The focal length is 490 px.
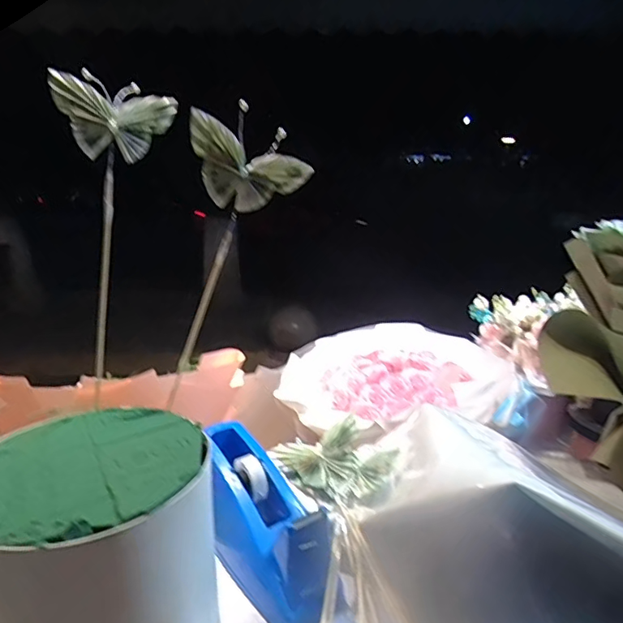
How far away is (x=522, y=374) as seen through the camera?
1411mm

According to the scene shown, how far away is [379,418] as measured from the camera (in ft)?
2.90

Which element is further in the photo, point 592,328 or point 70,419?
point 592,328

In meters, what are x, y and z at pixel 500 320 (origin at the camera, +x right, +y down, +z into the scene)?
(0.561, 0.028, 1.453)

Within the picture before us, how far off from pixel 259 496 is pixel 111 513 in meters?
0.21

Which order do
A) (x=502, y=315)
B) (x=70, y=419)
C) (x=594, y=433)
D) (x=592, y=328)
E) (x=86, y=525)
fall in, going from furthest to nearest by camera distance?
(x=502, y=315)
(x=594, y=433)
(x=592, y=328)
(x=70, y=419)
(x=86, y=525)

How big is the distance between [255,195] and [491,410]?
2.000 feet

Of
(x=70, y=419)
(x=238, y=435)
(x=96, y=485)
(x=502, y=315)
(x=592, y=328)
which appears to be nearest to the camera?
(x=96, y=485)

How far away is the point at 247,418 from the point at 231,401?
2.43 inches

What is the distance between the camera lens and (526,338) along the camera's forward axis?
4.582 ft

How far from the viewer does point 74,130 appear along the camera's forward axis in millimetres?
414

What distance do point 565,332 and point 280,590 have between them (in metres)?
0.52

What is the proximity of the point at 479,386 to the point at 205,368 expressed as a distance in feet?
1.71

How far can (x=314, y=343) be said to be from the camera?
3.803 ft

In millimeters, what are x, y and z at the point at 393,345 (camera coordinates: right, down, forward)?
(194, 79, 1157)

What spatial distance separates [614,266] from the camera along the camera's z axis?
60.7 centimetres

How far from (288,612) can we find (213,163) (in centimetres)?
39.2

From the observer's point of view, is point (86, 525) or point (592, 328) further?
point (592, 328)

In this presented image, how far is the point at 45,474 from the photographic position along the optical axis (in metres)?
0.34

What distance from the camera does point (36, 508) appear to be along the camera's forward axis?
0.30 metres

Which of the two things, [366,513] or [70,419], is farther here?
[366,513]

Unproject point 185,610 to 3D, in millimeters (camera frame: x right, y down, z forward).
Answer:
(-98, 232, 380)

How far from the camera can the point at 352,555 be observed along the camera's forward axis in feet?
1.47
